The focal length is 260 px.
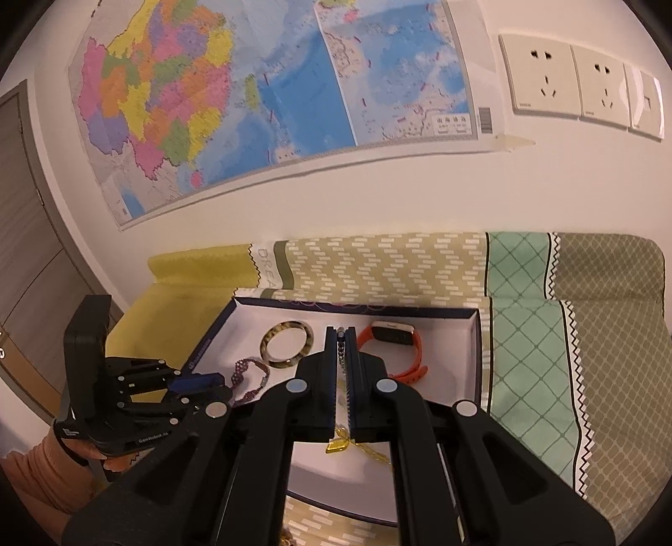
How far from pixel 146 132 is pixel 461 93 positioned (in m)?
0.51

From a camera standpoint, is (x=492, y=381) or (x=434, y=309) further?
(x=434, y=309)

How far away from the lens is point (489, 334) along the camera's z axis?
0.21 metres

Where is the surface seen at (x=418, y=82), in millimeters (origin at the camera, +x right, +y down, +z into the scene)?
(80, -186, 198)

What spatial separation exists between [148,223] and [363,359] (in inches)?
25.95

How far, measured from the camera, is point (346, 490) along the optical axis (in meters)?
0.14

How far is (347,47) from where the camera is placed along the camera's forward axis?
0.630ft

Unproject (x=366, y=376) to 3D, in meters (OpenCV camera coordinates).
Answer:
(0.010, 0.038, 0.086)

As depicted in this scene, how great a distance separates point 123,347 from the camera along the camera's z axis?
354 millimetres

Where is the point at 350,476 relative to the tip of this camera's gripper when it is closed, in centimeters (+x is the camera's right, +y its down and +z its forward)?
(0.8, 12.3, 2.2)

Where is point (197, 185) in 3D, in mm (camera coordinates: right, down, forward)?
(-242, -146, 378)

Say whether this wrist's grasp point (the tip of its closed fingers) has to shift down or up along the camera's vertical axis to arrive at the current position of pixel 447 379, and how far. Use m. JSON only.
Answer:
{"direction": "down", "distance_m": 0.058}

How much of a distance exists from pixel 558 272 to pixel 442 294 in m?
0.16

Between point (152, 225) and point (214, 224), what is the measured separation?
0.25 meters

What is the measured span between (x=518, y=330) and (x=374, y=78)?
11.32 inches

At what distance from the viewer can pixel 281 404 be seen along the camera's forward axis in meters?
0.07

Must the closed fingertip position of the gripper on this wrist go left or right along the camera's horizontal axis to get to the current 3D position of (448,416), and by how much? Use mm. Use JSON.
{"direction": "right", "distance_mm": 33}

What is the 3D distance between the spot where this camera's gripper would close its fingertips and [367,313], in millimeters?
133

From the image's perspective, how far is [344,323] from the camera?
0.27 metres

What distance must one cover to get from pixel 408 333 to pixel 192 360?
24.6 cm

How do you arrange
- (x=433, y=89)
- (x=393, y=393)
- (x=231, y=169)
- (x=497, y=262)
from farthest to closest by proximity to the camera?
1. (x=231, y=169)
2. (x=497, y=262)
3. (x=433, y=89)
4. (x=393, y=393)

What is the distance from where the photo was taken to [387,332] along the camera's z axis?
0.23 meters

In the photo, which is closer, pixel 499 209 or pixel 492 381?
pixel 492 381

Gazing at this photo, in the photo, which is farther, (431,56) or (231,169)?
(231,169)

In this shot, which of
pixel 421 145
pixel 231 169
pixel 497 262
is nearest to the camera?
pixel 421 145

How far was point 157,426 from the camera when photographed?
131mm

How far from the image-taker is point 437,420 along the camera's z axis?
2.57 inches
